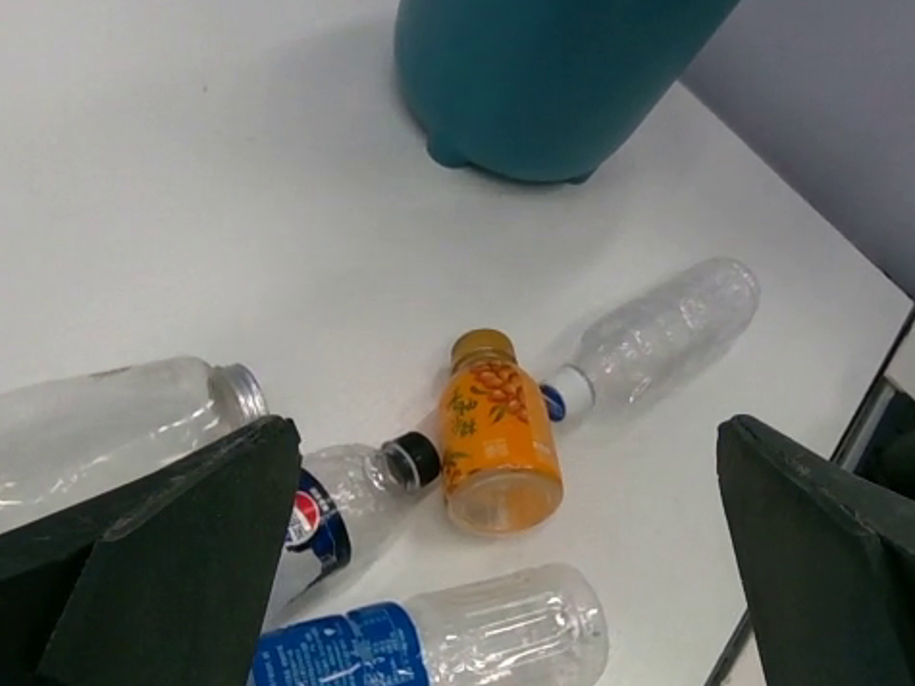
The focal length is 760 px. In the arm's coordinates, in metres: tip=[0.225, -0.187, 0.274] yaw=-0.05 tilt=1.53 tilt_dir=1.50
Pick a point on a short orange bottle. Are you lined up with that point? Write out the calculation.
Short orange bottle: at (497, 446)
Going straight down, the gripper lands at: (316, 662)
Gap right in the picture: about 0.072 m
Gap up in the picture: about 0.111 m
Picture right, in the arm's axes = (cos(yaw), sin(yaw)) = (cos(-0.05), sin(-0.05)) = (0.999, -0.050)
Picture up, in the arm's axes = (-sin(yaw), cos(yaw)) = (0.050, 0.999)
Move = gap right * picture right + gap up * picture up = 0.072 * (0.999, -0.050) + 0.111 * (0.050, 0.999) = (0.077, 0.107) m
New position = tip + move = (0.225, -0.187) + (0.077, 0.107) = (0.302, -0.080) m
Length of the move = sqrt(0.077^2 + 0.107^2) = 0.132 m
Lined up (within 0.02 m)? 0.132 >= 0.02, so no
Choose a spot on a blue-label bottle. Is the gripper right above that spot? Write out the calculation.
Blue-label bottle: at (397, 667)
Going straight down, the gripper lands at: (316, 662)
Gap right in the picture: about 0.033 m
Gap up in the picture: about 0.001 m
Picture right, in the arm's axes = (cos(yaw), sin(yaw)) = (cos(-0.05), sin(-0.05)) = (0.999, -0.050)
Picture up, in the arm's axes = (-sin(yaw), cos(yaw)) = (0.050, 0.999)
Move = gap right * picture right + gap up * picture up = 0.033 * (0.999, -0.050) + 0.001 * (0.050, 0.999) = (0.033, -0.001) m
New position = tip + move = (0.225, -0.187) + (0.033, -0.001) = (0.258, -0.188) m
Length of the move = sqrt(0.033^2 + (-0.001)^2) = 0.033 m
Lined up (within 0.02 m)? 0.033 >= 0.02, so no
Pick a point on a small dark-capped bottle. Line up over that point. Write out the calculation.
Small dark-capped bottle: at (355, 488)
Going straight down, the gripper lands at: (316, 662)
Gap right in the picture: about 0.006 m
Gap up in the picture: about 0.081 m
Picture right, in the arm's axes = (cos(yaw), sin(yaw)) = (cos(-0.05), sin(-0.05)) = (0.999, -0.050)
Picture up, in the arm's axes = (-sin(yaw), cos(yaw)) = (0.050, 0.999)
Move = gap right * picture right + gap up * picture up = 0.006 * (0.999, -0.050) + 0.081 * (0.050, 0.999) = (0.010, 0.081) m
New position = tip + move = (0.225, -0.187) + (0.010, 0.081) = (0.235, -0.106) m
Length of the move = sqrt(0.010^2 + 0.081^2) = 0.082 m
Already lined up (within 0.02 m)? 0.082 >= 0.02, so no
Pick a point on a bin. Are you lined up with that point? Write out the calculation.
Bin: at (571, 22)
Going straight down, the gripper lands at: (316, 662)
Gap right in the picture: about 0.074 m
Gap up in the picture: about 0.350 m
Picture right, in the arm's axes = (cos(yaw), sin(yaw)) = (cos(-0.05), sin(-0.05)) = (0.999, -0.050)
Picture up, in the arm's axes = (-sin(yaw), cos(yaw)) = (0.050, 0.999)
Move = gap right * picture right + gap up * picture up = 0.074 * (0.999, -0.050) + 0.350 * (0.050, 0.999) = (0.091, 0.346) m
New position = tip + move = (0.225, -0.187) + (0.091, 0.346) = (0.316, 0.159) m
Length of the move = sqrt(0.091^2 + 0.346^2) = 0.358 m
Lined up (within 0.02 m)? 0.358 >= 0.02, so no
